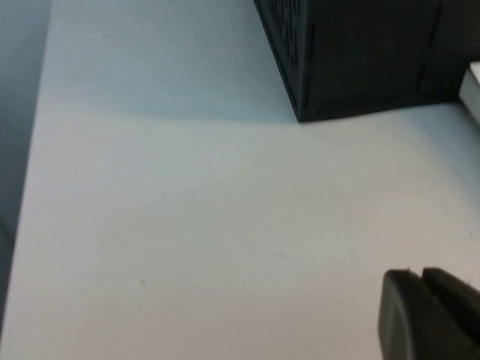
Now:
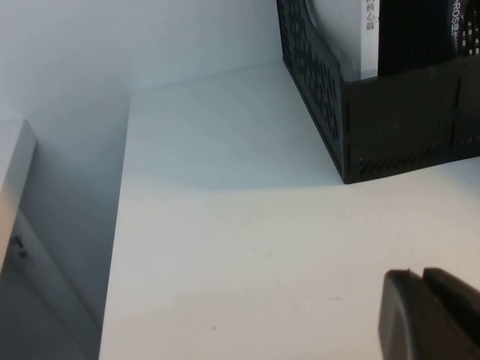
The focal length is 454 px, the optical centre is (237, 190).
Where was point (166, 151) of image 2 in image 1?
[95, 61]
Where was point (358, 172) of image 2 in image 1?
[314, 110]
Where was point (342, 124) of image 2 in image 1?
[304, 51]
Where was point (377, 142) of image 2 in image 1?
[340, 77]
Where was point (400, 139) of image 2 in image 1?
[366, 76]
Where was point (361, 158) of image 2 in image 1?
[319, 94]
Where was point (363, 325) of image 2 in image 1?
[303, 283]
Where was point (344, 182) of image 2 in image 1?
[298, 120]
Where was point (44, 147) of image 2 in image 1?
out of view
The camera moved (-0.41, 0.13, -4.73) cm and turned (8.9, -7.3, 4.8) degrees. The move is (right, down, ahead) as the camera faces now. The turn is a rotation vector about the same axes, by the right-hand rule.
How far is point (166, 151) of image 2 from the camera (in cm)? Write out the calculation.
Same point in image 1: (95, 61)
Lens distortion: small
Corrected for the turn = (95, 61) rotated by (-8.9, 7.3, -4.8) degrees = (153, 146)
Shift in x = 153 − 166 = -13 px
Pixels from centre = 153 − 237 = -84 px
Depth = (focal length × move right − pixels from centre × move ahead) ÷ shift = (454 × (-0.41) − (-84) × (-4.73)) ÷ (-13) = (-186.14 − 397.32) ÷ (-13) = -583.46 ÷ (-13) = 44.9 cm
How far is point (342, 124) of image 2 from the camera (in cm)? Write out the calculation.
Same point in image 1: (304, 51)
Lens distortion: small
Corrected for the turn = (304, 51) rotated by (-8.9, 7.3, -4.8) degrees = (352, 115)
Shift in x = 352 − 342 = 10 px
Pixels from centre = 352 − 237 = 115 px
Depth = (focal length × move right − pixels from centre × move ahead) ÷ shift = (454 × (-0.41) − 115 × (-4.73)) ÷ 10 = (-186.14 − (-543.95)) ÷ 10 = 357.81 ÷ 10 = 35.8 cm
